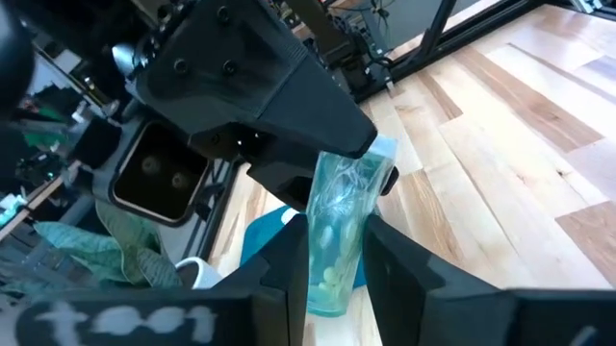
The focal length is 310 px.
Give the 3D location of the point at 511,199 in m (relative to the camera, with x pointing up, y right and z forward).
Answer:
(-0.025, 0.217, 0.333)

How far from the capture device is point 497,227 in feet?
1.050

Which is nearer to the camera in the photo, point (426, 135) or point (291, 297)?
point (291, 297)

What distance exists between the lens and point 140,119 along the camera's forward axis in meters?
0.137

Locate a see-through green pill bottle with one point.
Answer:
[339,231]

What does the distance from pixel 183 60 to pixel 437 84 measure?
566 millimetres

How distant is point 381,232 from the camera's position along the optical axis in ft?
0.294

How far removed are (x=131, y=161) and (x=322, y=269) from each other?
0.096m

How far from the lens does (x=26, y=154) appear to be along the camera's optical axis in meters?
3.404

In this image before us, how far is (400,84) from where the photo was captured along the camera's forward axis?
25.97 inches

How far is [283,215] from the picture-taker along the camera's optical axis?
0.428 meters

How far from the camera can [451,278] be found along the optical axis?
63mm

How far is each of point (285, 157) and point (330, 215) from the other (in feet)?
0.198

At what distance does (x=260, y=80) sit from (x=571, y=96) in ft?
1.480

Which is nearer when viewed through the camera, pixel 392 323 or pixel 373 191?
pixel 392 323

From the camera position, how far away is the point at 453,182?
39.5 cm

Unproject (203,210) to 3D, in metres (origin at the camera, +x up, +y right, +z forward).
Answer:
(-0.082, -0.250, 0.730)

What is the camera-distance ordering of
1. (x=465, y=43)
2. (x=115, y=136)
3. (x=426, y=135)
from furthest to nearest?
(x=465, y=43), (x=426, y=135), (x=115, y=136)
